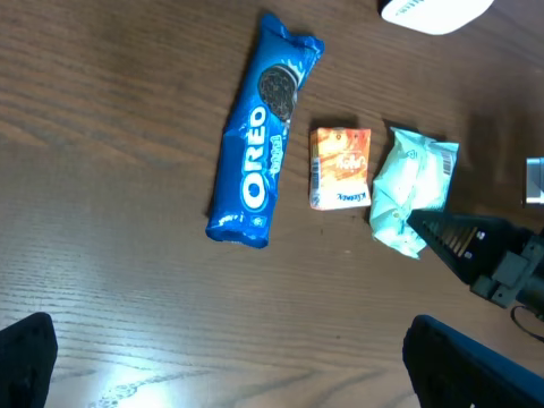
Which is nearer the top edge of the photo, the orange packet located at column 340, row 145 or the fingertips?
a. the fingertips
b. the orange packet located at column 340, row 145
b. the orange packet located at column 340, row 145

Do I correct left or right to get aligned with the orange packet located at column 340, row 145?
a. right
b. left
a. right

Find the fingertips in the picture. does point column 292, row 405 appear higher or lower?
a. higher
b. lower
b. lower

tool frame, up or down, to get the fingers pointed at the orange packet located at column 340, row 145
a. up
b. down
b. down

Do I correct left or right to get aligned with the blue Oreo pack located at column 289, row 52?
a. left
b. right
b. right

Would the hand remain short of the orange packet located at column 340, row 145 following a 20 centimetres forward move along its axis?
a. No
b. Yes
b. Yes

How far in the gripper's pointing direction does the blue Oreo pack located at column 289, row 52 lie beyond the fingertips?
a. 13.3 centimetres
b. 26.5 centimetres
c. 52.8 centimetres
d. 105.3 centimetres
b. 26.5 centimetres

